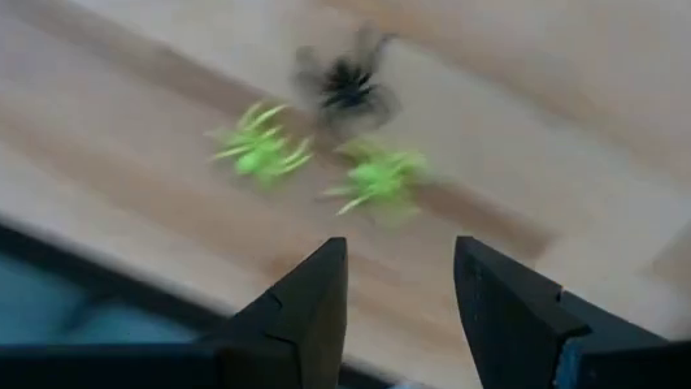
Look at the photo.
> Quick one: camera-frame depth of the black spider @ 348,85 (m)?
0.136 metres
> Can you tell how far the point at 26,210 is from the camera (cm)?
17.4 centimetres
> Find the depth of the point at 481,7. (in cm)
12.2 centimetres
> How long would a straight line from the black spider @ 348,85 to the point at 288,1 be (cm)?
3.1 centimetres
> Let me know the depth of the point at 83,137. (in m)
0.156 metres
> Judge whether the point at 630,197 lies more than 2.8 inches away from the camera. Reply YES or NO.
YES
